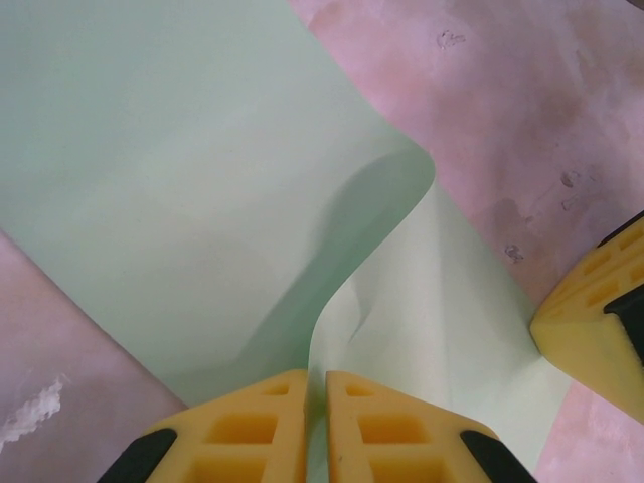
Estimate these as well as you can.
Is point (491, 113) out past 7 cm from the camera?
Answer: Yes
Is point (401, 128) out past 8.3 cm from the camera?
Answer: Yes
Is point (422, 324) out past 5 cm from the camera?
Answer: Yes
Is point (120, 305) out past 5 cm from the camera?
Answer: Yes
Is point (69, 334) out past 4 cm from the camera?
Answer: Yes
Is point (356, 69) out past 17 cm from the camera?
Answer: No
